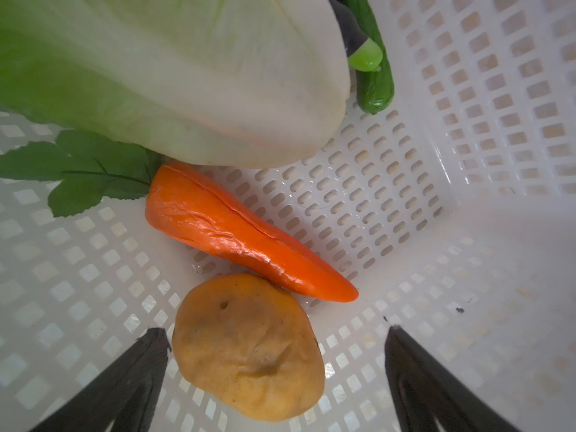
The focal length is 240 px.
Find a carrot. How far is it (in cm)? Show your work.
Pixel: (245, 239)
Edge pixels: (151, 185), (354, 300)
Size in the image = sqrt((354 - 151)**2 + (300 - 185)**2) = 233 px
Real size ~ 13.8 cm
Distance = focal length * real size / size in the image = 240 * 13.8 / 233 = 14.2 cm
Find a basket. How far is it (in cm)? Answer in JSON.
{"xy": [484, 112], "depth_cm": 13.7}
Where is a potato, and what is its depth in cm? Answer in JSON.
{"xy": [248, 347], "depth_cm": 11.7}
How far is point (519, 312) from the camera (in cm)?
14.7
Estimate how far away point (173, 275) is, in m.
0.16
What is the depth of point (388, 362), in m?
0.09
